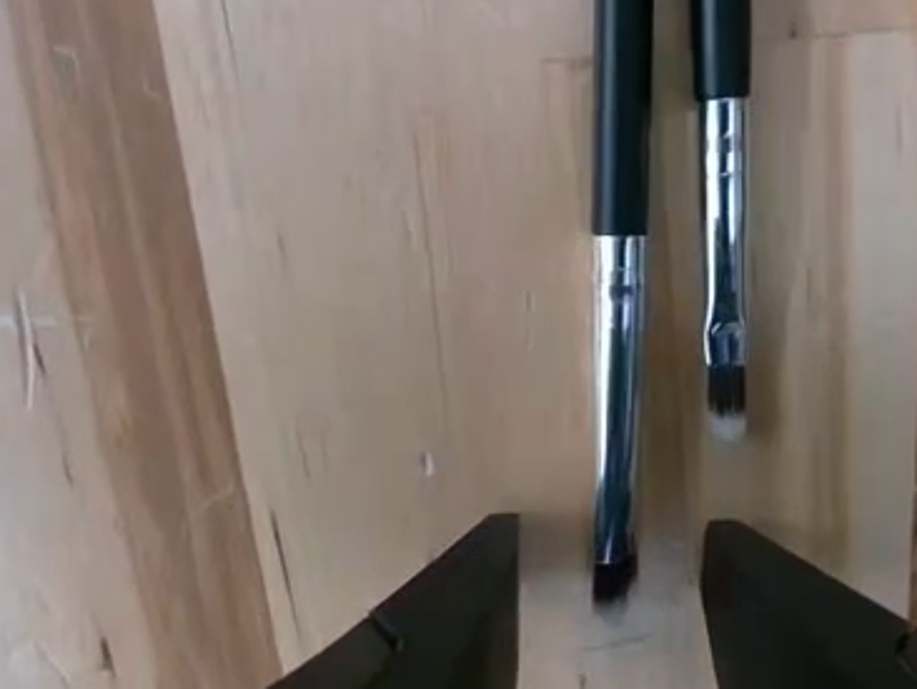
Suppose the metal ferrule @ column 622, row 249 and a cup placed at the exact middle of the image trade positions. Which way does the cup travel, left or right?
right
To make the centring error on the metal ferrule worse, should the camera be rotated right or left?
left
